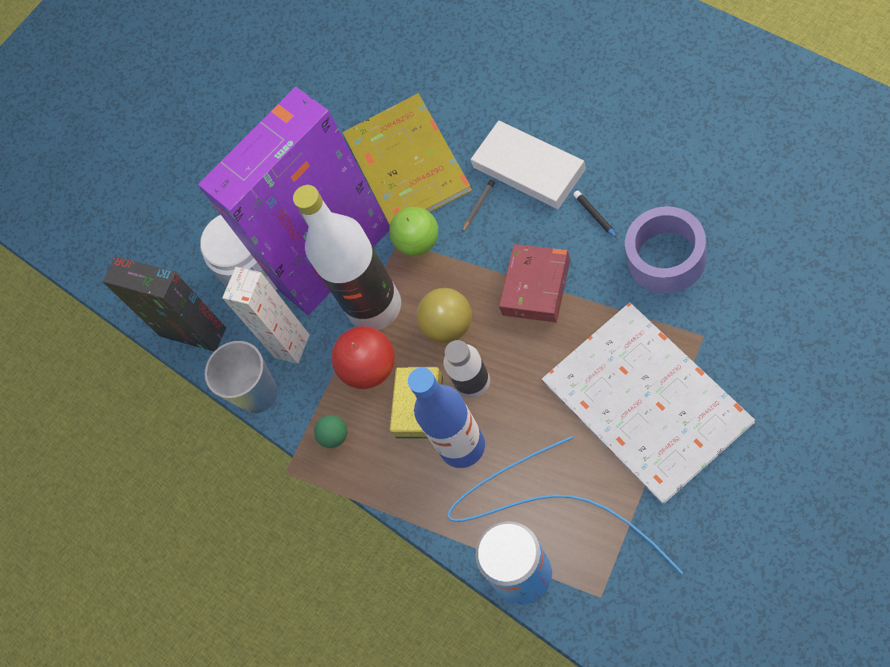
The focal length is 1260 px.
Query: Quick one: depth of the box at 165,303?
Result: 5.2 ft
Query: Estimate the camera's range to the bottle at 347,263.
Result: 5.0 ft
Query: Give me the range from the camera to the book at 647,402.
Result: 5.1 ft
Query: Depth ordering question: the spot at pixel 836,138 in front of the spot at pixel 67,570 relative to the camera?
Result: yes
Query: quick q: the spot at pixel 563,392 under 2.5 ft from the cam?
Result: no
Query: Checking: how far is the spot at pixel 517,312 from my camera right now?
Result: 5.4 ft
